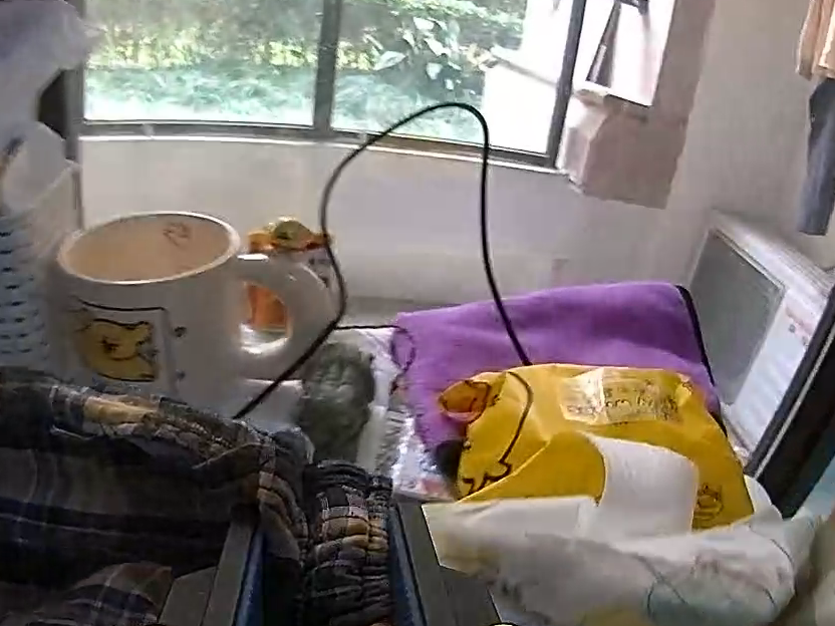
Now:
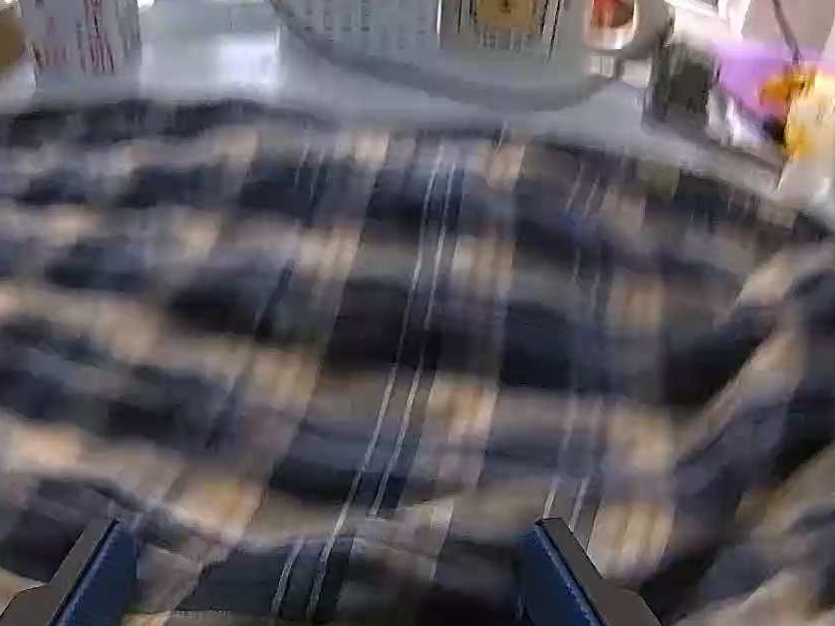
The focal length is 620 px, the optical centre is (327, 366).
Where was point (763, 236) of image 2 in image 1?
out of view
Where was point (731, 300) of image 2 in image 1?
out of view
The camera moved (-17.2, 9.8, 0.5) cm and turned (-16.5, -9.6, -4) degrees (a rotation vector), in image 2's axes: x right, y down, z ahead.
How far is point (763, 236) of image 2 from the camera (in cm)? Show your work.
In image 1: out of view, so can't triangulate
Depth ~ 17.9 cm
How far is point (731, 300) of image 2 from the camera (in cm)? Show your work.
In image 1: out of view, so can't triangulate
Depth ~ 16.8 cm
